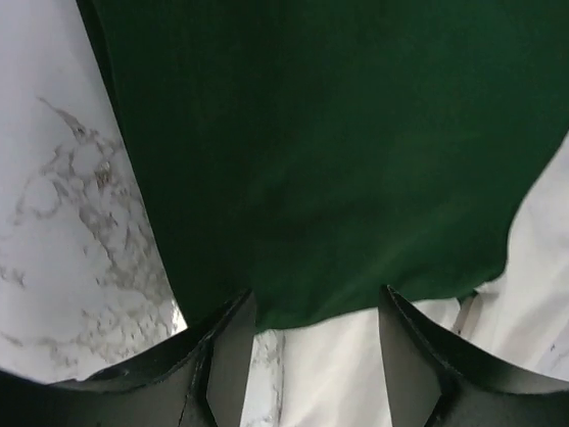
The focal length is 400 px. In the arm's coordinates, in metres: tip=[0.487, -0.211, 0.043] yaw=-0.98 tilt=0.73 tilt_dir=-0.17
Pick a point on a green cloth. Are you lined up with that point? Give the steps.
Green cloth: pixel (328, 150)
Going straight down, the gripper lands at: (287, 274)
Offset right in the picture ≈ 0.018 m
Offset up in the picture ≈ 0.050 m
Picture right, in the arm's axes = (cos(yaw), sin(yaw)) = (cos(-0.98), sin(-0.98)) = (0.557, -0.830)
Picture up, in the arm's axes = (-sin(yaw), cos(yaw)) = (0.830, 0.557)
Move = offset right × picture right + offset up × picture up = 0.018 × (0.557, -0.830) + 0.050 × (0.830, 0.557) = (0.052, 0.013) m
Target = tip + move = (0.487, -0.211) + (0.052, 0.013) = (0.539, -0.198) m
Length of the move = √(0.052² + 0.013²) = 0.054 m
Lined up (within 0.02 m)? 0.054 ≥ 0.02, so no
